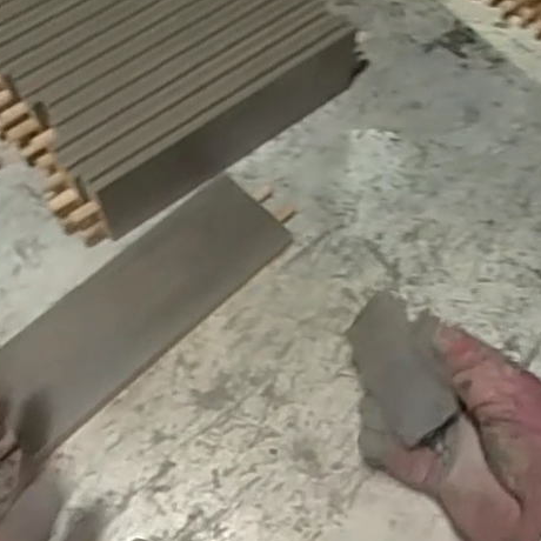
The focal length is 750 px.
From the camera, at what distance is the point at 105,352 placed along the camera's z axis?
1.443 ft

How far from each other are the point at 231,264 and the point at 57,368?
0.120m

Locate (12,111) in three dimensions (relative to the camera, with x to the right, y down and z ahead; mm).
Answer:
(-168, -104, 482)

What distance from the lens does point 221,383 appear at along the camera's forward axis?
0.453 meters

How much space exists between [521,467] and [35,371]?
26.6 centimetres

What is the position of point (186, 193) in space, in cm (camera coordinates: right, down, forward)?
(-5.6, -5.2, 50.2)

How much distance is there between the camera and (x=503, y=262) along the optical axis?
0.490 metres

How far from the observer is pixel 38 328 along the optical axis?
1.473ft

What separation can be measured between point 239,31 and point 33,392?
0.853 ft

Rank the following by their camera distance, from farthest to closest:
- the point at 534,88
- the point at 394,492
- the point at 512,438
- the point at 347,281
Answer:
the point at 534,88
the point at 347,281
the point at 394,492
the point at 512,438

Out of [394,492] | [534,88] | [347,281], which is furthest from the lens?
[534,88]

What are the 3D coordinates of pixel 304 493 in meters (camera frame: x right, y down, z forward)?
(0.019, 0.124, 0.428)

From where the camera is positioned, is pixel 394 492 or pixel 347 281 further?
pixel 347 281

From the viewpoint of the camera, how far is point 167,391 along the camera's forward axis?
450 millimetres

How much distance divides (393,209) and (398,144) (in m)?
0.054

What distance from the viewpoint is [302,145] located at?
0.526 metres

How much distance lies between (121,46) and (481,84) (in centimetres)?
26.2

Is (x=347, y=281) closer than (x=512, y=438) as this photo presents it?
No

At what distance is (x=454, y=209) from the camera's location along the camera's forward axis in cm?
50.6

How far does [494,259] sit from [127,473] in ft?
0.865

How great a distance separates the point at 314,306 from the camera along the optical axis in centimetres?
47.6

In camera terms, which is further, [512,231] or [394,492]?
[512,231]

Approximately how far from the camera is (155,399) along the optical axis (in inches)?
17.65
